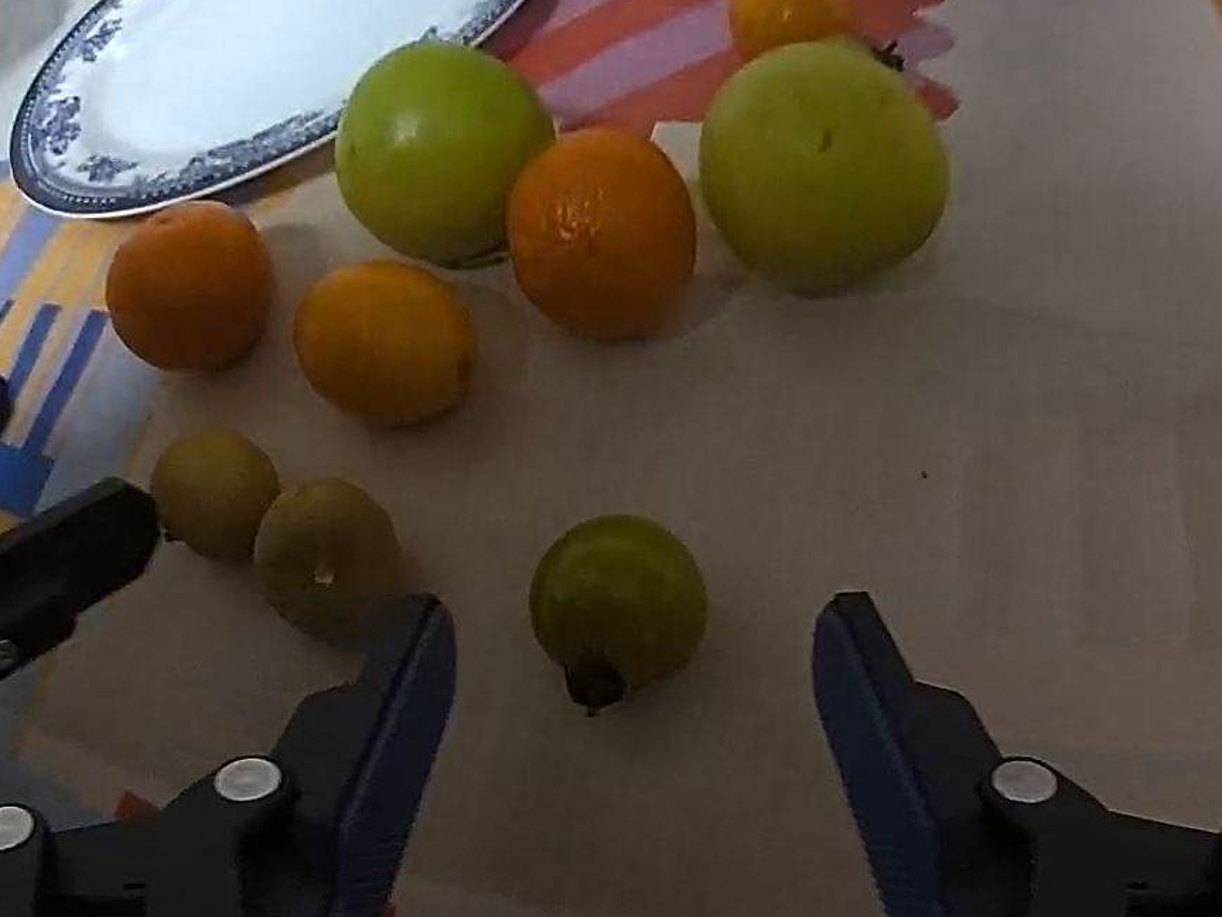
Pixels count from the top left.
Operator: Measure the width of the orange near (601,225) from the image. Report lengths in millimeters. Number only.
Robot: 36
